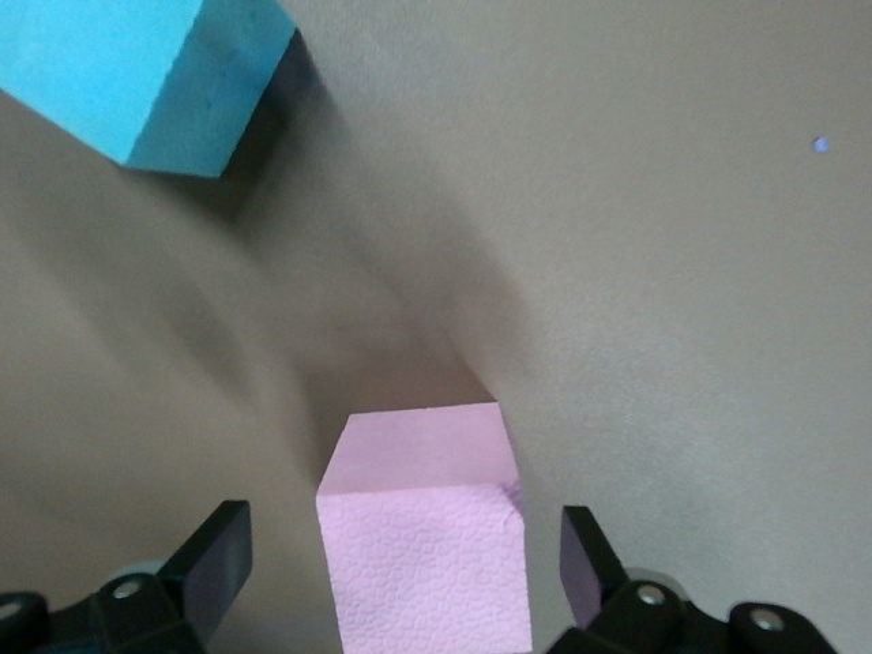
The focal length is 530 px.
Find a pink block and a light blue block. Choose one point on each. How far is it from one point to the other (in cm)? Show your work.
Pink block: pixel (418, 493), depth ≈ 14.9 cm
Light blue block: pixel (158, 82), depth ≈ 12.8 cm
Offset in the image plane ≈ 12.4 cm
Depth offset = 14.9 - 12.8 = 2.1 cm
Straight-line distance = sqrt(offset in the image plane^2 + depth offset^2) = sqrt(12.4^2 + 2.1^2) = 12.6 cm
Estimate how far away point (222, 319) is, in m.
0.202
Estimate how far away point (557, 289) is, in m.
0.197
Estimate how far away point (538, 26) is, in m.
0.176
